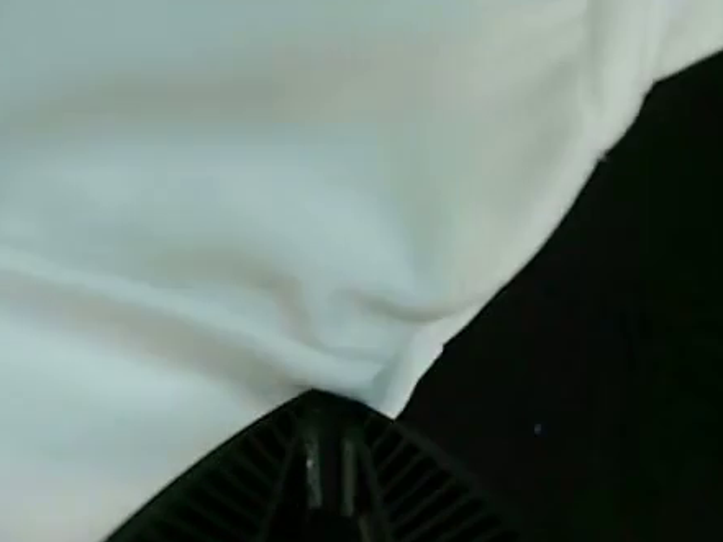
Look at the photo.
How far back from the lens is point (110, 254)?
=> 5.5 in
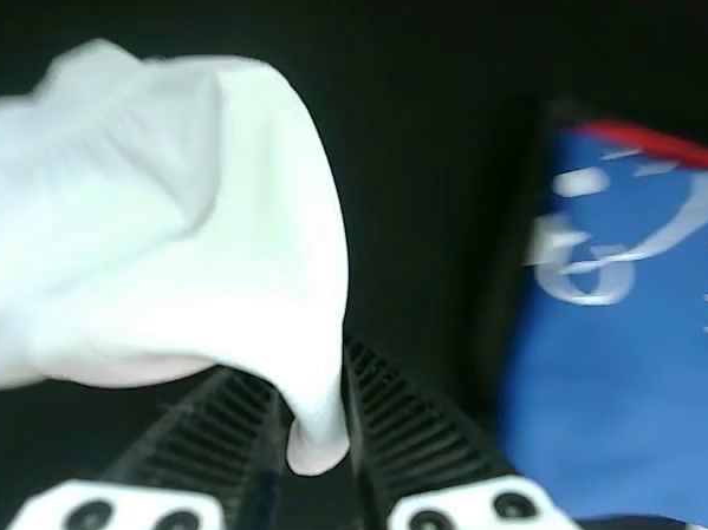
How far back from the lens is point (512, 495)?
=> 3.2 in
